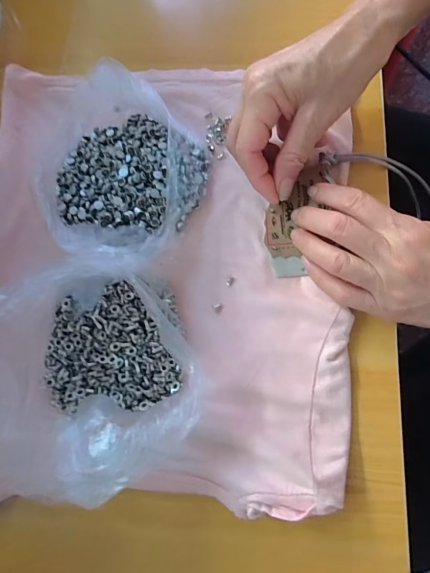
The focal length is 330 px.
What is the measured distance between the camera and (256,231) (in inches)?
9.92

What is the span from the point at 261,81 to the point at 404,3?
9.6 cm

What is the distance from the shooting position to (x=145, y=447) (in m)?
0.20

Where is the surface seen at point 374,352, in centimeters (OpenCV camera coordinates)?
(11.2, 4.5, 22.7)

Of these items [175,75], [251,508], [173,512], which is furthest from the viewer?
[175,75]

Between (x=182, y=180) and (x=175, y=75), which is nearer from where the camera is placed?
(x=182, y=180)

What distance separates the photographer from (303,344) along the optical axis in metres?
0.23

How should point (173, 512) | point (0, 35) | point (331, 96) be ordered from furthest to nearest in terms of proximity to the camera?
point (0, 35) > point (173, 512) > point (331, 96)

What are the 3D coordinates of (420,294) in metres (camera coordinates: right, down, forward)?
(0.126, 0.005, 0.192)

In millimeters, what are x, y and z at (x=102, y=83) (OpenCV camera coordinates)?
(-87, -159, 252)

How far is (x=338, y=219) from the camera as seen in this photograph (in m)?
0.20

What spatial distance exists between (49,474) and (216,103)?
0.28 m

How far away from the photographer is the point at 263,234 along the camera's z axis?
0.25 metres

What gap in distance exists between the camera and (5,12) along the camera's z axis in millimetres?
337

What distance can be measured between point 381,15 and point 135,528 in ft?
1.17

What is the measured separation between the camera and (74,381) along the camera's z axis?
24.8cm

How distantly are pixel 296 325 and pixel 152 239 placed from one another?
0.12 metres

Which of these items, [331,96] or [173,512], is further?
[173,512]

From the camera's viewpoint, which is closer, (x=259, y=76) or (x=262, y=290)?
(x=259, y=76)

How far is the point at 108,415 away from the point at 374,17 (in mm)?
278

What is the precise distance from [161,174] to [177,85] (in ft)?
0.31

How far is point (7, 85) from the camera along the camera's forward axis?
287 millimetres

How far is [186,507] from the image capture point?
0.788 ft
